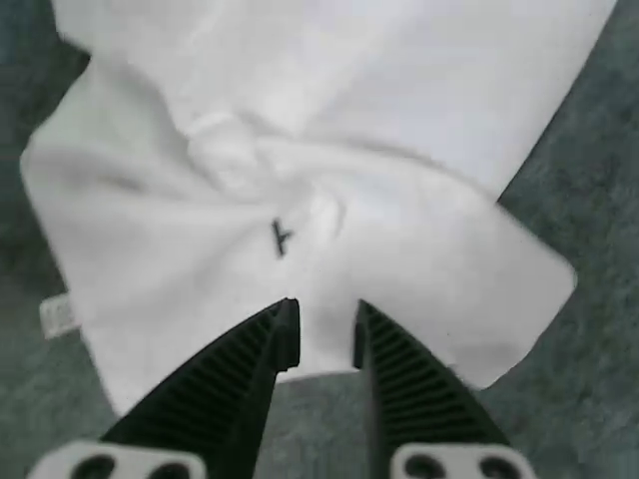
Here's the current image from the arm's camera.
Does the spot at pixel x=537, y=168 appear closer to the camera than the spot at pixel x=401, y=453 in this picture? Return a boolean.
false
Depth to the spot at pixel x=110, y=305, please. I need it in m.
0.186 m
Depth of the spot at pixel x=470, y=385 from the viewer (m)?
0.208 m
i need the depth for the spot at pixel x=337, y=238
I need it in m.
0.178 m
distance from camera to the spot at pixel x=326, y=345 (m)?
0.197 m
